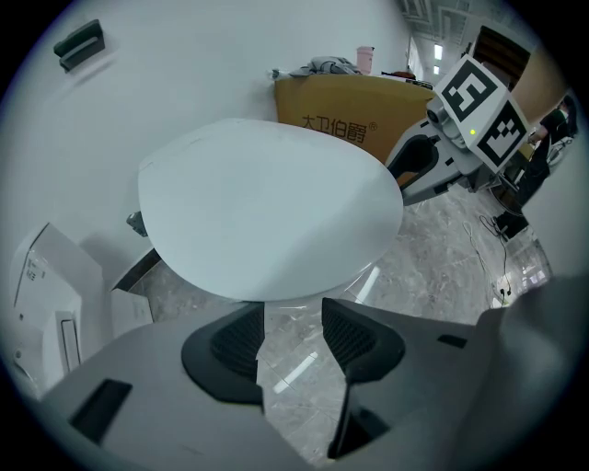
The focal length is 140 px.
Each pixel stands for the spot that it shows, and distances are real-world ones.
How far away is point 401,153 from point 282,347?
61.5 centimetres

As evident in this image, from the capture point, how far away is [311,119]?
1.868ft

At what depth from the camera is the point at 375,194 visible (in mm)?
127

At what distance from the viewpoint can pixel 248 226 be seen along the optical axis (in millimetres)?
114

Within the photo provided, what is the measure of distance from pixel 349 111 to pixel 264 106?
48.1 centimetres

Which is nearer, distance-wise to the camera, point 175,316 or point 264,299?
point 264,299

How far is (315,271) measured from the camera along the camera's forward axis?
0.096 m

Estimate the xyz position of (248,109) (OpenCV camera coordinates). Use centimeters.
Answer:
(-23.5, -65.7, 56.8)

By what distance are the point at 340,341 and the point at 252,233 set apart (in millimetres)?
99

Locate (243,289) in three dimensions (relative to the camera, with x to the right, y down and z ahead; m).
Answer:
(-0.035, 0.039, 0.089)

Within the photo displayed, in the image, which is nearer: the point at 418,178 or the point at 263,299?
the point at 263,299

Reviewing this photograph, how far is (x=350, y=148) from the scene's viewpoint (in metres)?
0.170

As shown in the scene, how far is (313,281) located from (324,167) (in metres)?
0.122

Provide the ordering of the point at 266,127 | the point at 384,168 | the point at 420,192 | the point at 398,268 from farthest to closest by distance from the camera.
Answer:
the point at 398,268
the point at 266,127
the point at 384,168
the point at 420,192

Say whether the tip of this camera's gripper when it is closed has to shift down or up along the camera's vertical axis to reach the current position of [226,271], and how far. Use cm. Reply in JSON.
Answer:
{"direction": "up", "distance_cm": 2.4}

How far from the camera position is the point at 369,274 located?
21.88 inches

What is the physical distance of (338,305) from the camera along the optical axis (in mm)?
78

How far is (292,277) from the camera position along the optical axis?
0.094 metres

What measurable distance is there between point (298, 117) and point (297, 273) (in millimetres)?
822

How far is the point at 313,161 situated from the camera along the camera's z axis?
0.500 ft

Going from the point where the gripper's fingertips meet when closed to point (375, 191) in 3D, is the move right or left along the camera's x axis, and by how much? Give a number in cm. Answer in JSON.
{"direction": "right", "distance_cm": 7.7}

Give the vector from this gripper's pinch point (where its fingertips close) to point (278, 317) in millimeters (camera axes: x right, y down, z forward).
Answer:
(-65, 267, 364)

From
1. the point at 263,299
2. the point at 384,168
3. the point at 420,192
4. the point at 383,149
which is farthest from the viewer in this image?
the point at 383,149

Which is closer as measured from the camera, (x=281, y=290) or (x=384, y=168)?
(x=281, y=290)

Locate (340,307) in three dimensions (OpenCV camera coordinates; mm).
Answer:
(29, 45, 75)

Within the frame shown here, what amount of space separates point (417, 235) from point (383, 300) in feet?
1.574

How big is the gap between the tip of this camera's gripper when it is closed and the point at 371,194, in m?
0.118
